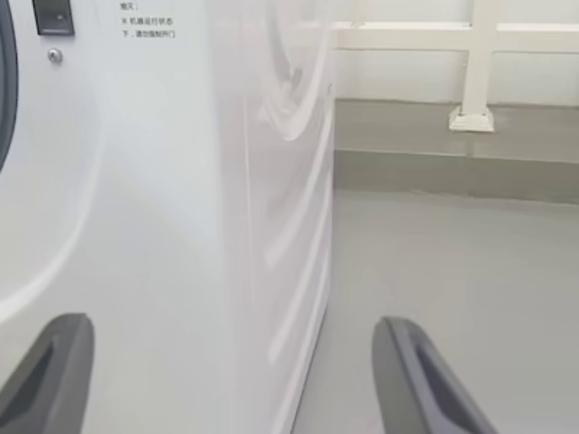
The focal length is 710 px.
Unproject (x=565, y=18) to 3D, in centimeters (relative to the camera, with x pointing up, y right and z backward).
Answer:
(33.2, 45.8, -127.8)

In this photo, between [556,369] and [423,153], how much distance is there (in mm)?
477

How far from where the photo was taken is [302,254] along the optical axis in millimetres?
696

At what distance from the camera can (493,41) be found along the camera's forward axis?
4.054ft

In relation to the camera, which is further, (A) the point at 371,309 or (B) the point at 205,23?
(A) the point at 371,309

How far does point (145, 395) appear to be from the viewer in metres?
0.494

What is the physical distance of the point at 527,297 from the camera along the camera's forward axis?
0.960 metres

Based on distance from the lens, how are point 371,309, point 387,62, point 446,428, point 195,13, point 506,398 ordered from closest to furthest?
point 446,428
point 195,13
point 506,398
point 371,309
point 387,62

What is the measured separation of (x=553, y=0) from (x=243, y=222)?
3.310 feet

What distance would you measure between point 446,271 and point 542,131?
0.404 meters

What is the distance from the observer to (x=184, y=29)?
36.8cm

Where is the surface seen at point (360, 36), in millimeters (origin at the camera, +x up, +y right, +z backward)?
(318, 120, -1312)

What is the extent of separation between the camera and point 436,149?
1.226 metres

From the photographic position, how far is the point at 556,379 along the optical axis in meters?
0.820

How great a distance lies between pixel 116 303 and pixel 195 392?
3.36 inches

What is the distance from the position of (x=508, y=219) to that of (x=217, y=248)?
81.7cm

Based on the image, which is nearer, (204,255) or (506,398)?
(204,255)

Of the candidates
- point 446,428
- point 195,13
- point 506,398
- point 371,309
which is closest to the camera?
point 446,428

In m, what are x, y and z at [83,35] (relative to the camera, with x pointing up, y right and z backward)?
(0.102, -0.117, -0.400)

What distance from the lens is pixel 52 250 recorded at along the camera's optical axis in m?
0.469

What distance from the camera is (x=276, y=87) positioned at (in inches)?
20.26

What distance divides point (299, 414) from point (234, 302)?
1.178ft
